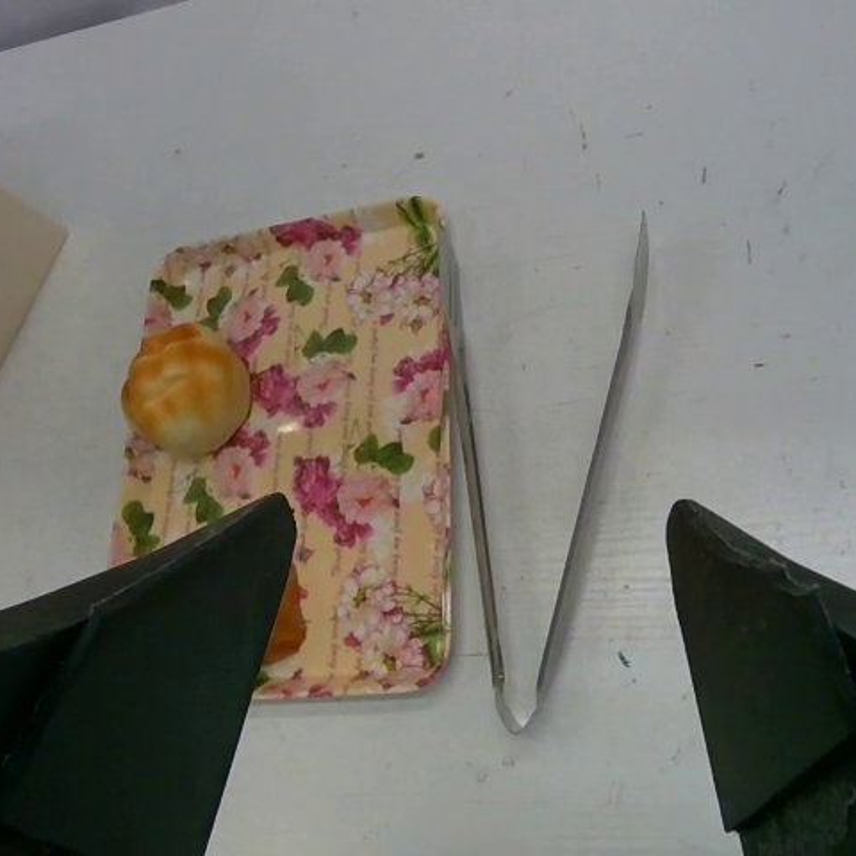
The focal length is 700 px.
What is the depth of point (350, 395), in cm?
41.8
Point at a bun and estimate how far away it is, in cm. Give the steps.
Pixel: (188, 382)
Opposite edges: (135, 356), (239, 425)
Apparent size = sqrt((239 - 135)**2 + (425 - 356)**2) = 125 px
Physical size ~ 7.1 cm
Depth = focal length * physical size / apparent size = 700 * 7.1 / 125 = 39.8 cm
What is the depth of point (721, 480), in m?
0.35
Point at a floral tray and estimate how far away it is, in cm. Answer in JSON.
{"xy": [325, 302], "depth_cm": 44.7}
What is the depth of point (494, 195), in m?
0.45
